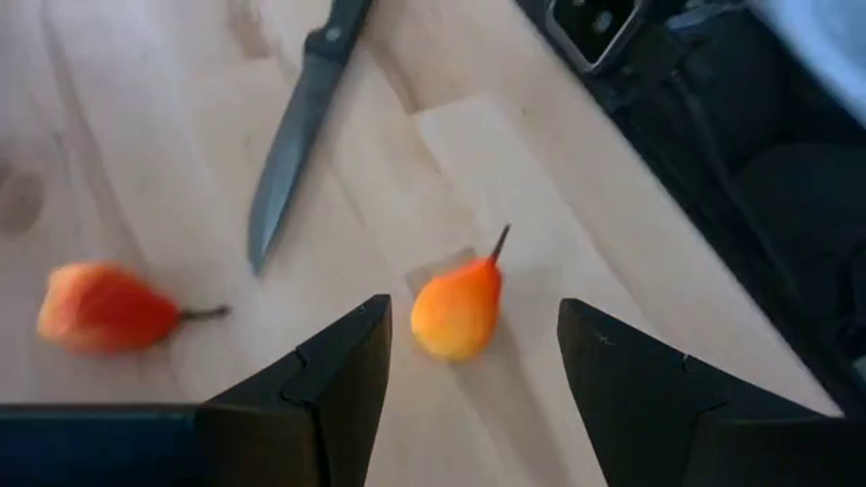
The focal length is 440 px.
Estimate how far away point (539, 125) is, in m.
0.218
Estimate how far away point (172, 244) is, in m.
0.166
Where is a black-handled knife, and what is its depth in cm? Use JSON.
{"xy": [329, 45], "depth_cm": 20.5}
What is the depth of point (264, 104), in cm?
19.8
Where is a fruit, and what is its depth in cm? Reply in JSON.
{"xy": [455, 311], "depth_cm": 14.9}
